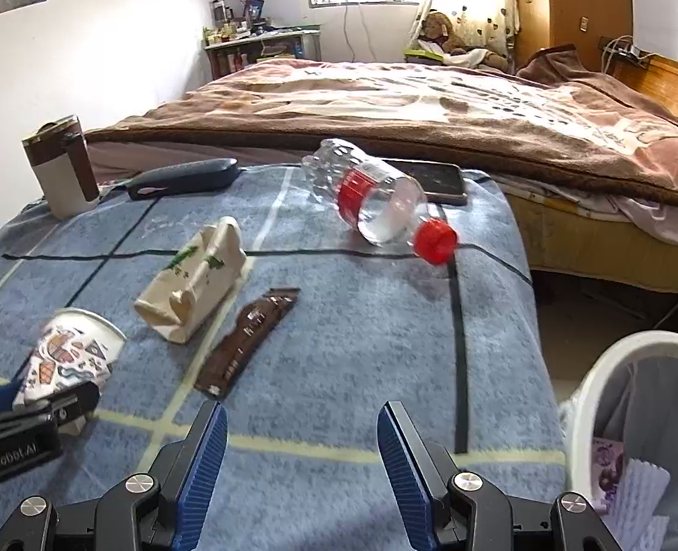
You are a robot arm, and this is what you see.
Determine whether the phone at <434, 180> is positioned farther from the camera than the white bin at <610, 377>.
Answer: yep
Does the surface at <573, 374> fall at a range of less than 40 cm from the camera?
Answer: nope
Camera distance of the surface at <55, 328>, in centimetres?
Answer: 19.2 cm
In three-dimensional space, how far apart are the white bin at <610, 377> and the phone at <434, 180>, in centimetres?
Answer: 26.1 cm
